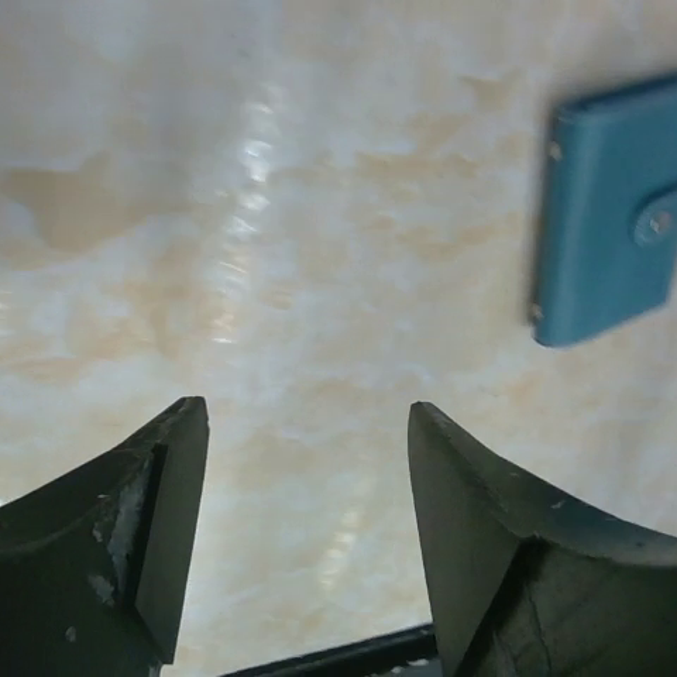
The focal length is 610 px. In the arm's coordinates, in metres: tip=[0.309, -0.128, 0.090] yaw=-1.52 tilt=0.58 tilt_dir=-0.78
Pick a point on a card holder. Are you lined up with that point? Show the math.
Card holder: pixel (628, 133)
Spot straight below the gripper: (206, 299)
Error right in the image ≈ 0.162 m
Error up in the image ≈ 0.049 m
Image right, in the arm's axes = (cos(yaw), sin(yaw)) = (cos(-1.52), sin(-1.52)) = (0.051, -0.999)
Image up, in the arm's axes = (-sin(yaw), cos(yaw)) = (0.999, 0.051)
Move = error right × image right + error up × image up = 0.162 × (0.051, -0.999) + 0.049 × (0.999, 0.051) = (0.057, -0.159) m
Target = tip + move = (0.309, -0.128) + (0.057, -0.159) = (0.366, -0.287) m
Length of the move = √(0.057² + (-0.159)²) = 0.169 m
Lined up (within 0.02 m)? 0.169 ≥ 0.02, so no
